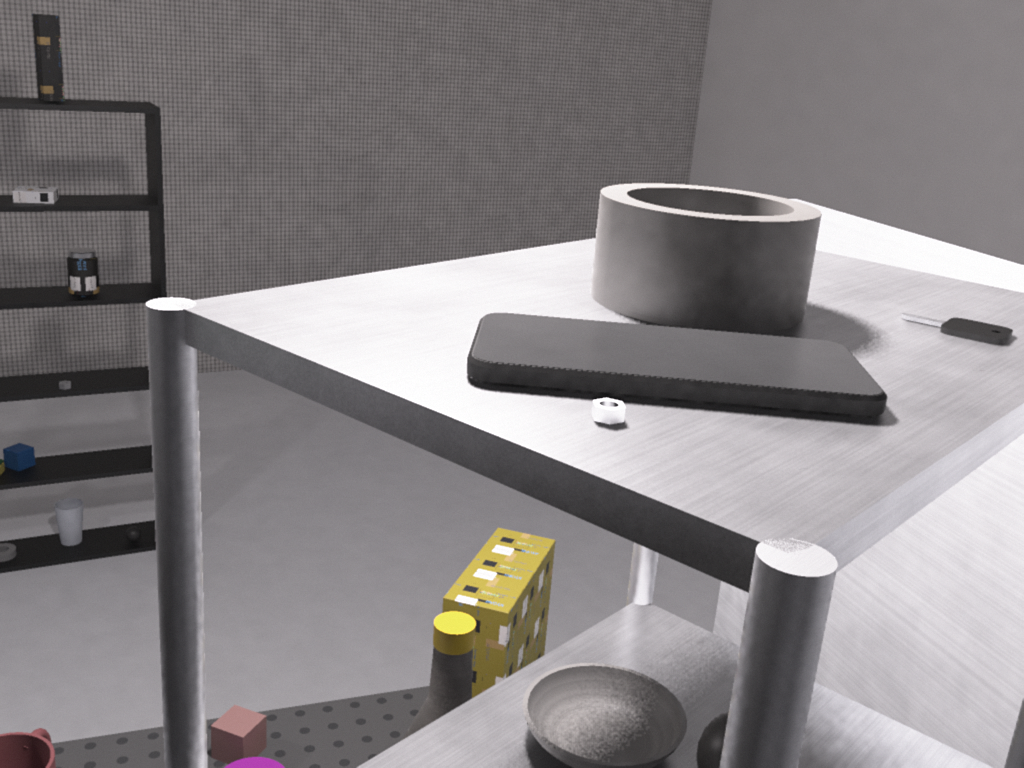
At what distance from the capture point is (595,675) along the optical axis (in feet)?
2.179

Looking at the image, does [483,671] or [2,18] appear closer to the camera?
[483,671]

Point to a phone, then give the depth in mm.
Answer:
[672,365], 365 mm

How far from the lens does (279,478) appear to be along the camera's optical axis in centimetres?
327.1

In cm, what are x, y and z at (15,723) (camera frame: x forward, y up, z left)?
(208.7, -68.1, 99.6)

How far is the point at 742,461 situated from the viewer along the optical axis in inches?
12.11

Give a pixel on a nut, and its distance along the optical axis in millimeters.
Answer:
(608, 411), 327 millimeters

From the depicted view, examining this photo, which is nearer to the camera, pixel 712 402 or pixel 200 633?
pixel 712 402

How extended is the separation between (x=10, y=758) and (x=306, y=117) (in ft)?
11.153

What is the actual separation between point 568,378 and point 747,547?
0.108 meters

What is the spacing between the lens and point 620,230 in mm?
454

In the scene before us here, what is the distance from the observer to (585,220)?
4742 mm

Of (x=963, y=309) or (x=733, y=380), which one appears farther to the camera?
(x=963, y=309)

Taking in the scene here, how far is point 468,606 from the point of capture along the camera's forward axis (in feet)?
3.170

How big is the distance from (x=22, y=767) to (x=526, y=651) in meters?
0.474

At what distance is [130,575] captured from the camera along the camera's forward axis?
8.710 ft

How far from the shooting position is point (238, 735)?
3.322 ft

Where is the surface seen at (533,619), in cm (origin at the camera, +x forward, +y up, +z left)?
(106.1, -24.0, -2.2)

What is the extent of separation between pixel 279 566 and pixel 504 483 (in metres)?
2.555
